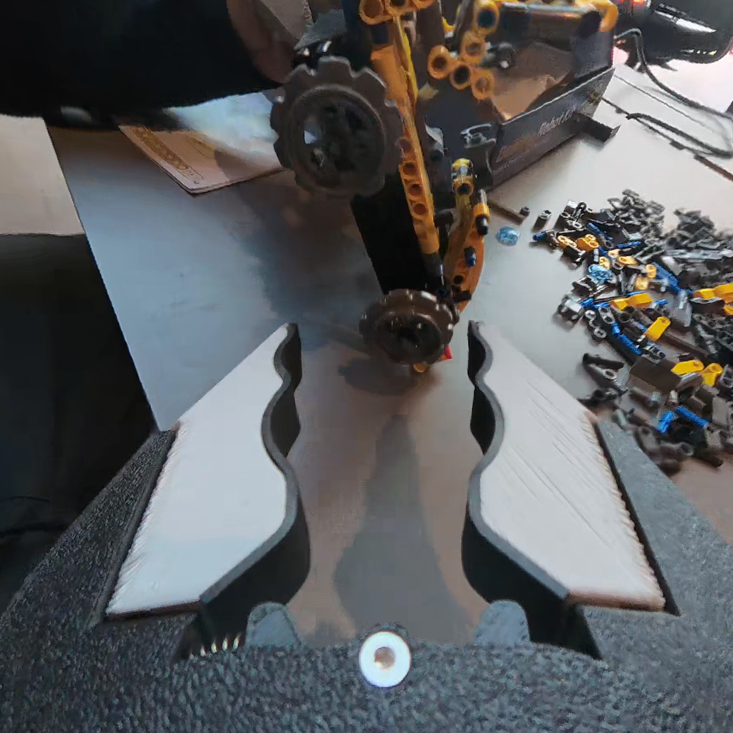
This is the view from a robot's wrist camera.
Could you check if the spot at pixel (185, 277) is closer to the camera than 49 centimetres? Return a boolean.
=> True
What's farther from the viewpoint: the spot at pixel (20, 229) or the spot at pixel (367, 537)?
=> The spot at pixel (20, 229).
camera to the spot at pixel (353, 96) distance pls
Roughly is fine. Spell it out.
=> Twelve centimetres.
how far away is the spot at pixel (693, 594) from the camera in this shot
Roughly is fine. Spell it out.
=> Six centimetres.
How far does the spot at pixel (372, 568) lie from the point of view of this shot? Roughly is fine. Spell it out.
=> Seventeen centimetres.
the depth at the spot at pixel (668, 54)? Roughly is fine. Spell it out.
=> One hundred ninety-seven centimetres.
